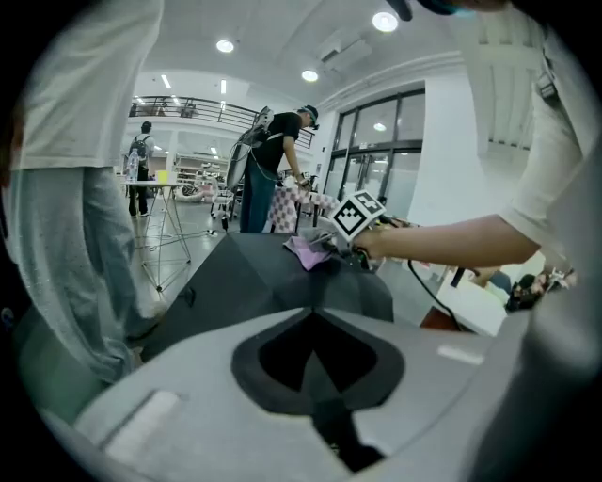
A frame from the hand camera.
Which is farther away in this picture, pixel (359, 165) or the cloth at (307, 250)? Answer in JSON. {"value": "pixel (359, 165)"}
